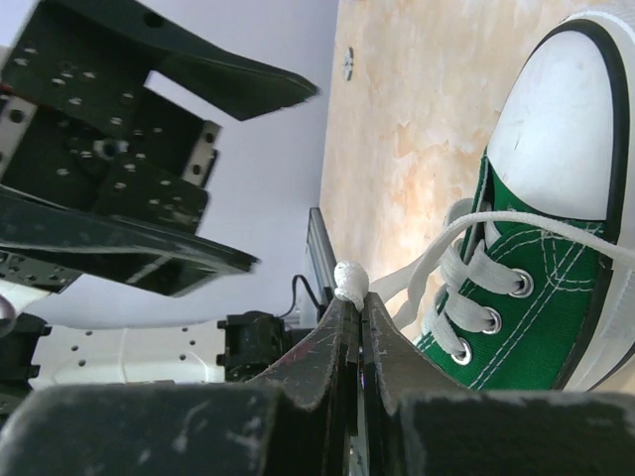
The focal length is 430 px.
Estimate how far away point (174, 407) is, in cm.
3.2
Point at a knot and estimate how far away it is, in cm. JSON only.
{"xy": [357, 287], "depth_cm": 13.1}
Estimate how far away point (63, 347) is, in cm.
46.2
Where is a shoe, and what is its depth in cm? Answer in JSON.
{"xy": [585, 218], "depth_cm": 11.8}
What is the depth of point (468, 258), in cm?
15.0
